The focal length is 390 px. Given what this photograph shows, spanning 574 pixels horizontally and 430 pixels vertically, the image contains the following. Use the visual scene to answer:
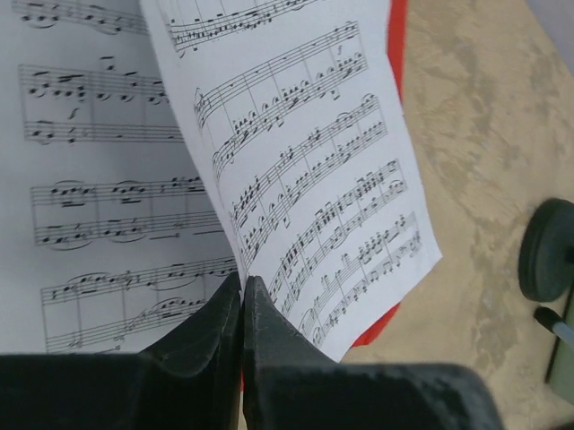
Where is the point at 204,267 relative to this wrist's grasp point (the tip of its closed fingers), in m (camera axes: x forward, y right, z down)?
(0.043, -0.026, 0.001)

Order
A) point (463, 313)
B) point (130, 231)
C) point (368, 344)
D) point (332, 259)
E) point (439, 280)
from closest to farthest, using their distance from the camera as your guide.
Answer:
point (130, 231), point (332, 259), point (368, 344), point (439, 280), point (463, 313)

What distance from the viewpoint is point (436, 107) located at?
28.1 centimetres

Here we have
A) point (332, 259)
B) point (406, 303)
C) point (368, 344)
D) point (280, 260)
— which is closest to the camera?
point (280, 260)

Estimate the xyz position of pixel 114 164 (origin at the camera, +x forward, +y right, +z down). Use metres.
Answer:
(0.160, -0.073, -0.021)

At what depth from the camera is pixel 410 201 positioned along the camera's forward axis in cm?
26.0

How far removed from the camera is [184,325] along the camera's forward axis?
0.090 metres

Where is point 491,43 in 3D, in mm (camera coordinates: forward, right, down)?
(309, 160, -134)

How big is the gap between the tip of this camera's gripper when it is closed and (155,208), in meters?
0.058

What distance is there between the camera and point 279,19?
0.621 feet

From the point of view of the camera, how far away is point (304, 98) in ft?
0.658

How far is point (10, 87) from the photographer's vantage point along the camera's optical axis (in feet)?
0.443

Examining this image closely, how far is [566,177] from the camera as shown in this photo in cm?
42.4

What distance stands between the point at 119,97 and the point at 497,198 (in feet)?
1.052

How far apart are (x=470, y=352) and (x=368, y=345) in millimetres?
145

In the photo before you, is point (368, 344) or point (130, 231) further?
point (368, 344)

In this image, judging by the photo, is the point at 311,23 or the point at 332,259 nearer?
the point at 311,23

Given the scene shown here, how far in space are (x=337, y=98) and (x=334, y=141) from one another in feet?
0.076

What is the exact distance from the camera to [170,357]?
0.069 meters

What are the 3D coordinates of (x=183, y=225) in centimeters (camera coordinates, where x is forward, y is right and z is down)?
(18.1, -4.9, 0.5)

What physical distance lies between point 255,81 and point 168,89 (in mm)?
43

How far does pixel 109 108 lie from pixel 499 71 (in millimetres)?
304

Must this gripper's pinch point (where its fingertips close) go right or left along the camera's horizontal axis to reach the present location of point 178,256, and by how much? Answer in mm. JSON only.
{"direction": "left", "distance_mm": 37}

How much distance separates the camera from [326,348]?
0.747 feet

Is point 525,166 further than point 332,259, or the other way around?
point 525,166

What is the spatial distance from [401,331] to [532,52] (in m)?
0.268

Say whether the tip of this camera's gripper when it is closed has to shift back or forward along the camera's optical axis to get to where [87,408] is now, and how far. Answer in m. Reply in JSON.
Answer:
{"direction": "back", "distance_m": 0.118}
